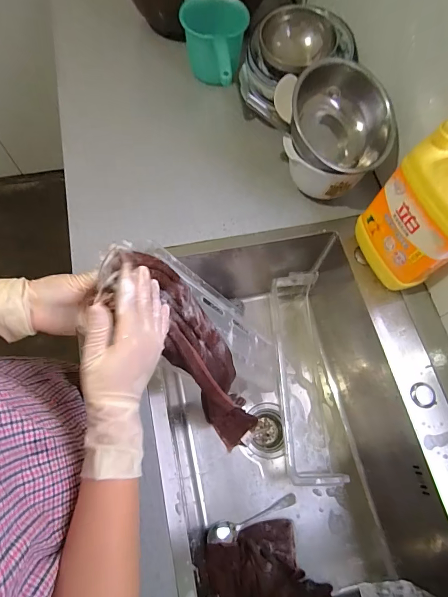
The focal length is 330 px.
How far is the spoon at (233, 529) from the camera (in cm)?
61.9
